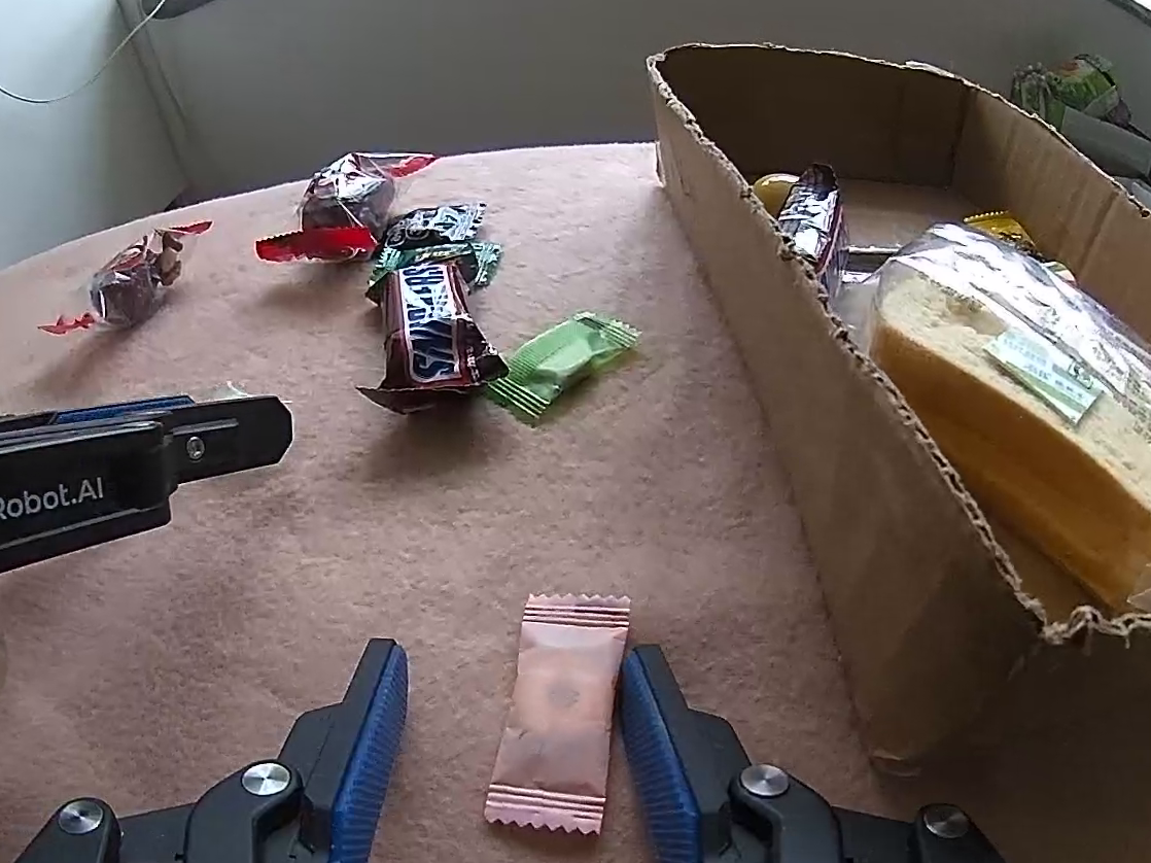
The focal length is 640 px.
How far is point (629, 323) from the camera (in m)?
0.20
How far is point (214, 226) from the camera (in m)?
0.30
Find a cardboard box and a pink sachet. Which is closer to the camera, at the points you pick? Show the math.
Cardboard box: at (968, 640), depth ~ 6.6 cm
Pink sachet: at (556, 732), depth ~ 11.5 cm
Depths: 6.6 < 11.5
Closer to the camera: cardboard box
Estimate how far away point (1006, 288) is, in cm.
12.6
